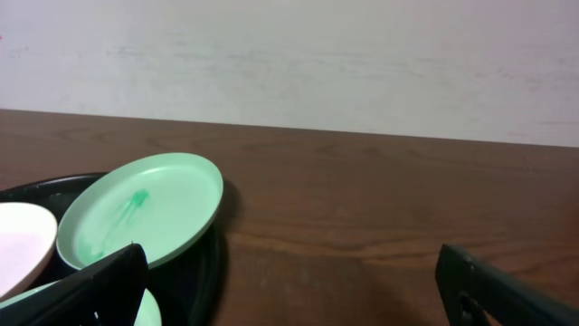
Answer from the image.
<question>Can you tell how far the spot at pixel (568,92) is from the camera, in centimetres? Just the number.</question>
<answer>51.3</answer>
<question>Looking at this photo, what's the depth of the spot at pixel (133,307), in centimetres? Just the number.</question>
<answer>8.8</answer>
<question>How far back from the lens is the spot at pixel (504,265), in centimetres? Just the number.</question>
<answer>31.0</answer>
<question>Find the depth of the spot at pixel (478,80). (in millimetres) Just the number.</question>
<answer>523</answer>
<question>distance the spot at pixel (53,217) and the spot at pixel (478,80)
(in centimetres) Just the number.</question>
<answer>67.4</answer>
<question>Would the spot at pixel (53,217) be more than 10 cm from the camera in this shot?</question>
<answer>Yes.</answer>
